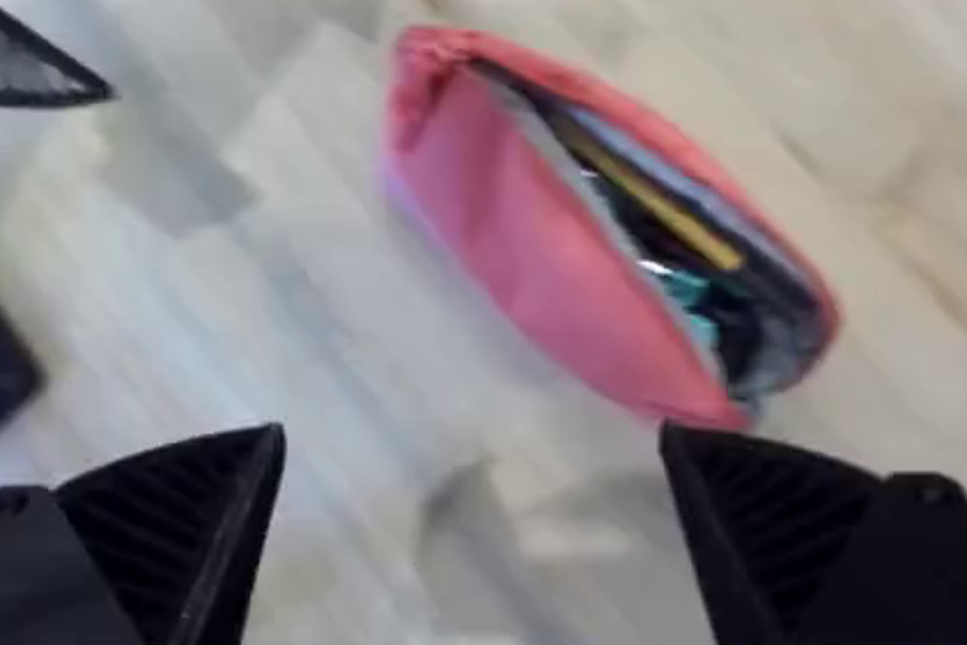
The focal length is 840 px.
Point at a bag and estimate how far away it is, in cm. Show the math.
Pixel: (619, 246)
Endpoints: (404, 32), (766, 394)
Apparent span = sqrt((766 - 404)^2 + (394 - 32)^2) = 512 px
True span ≈ 21.9 cm
Distance = focal length * true span / apparent span = 840 * 21.9 / 512 = 35.9 cm
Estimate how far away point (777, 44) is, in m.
0.41
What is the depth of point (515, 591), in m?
0.41
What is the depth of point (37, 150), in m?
0.47
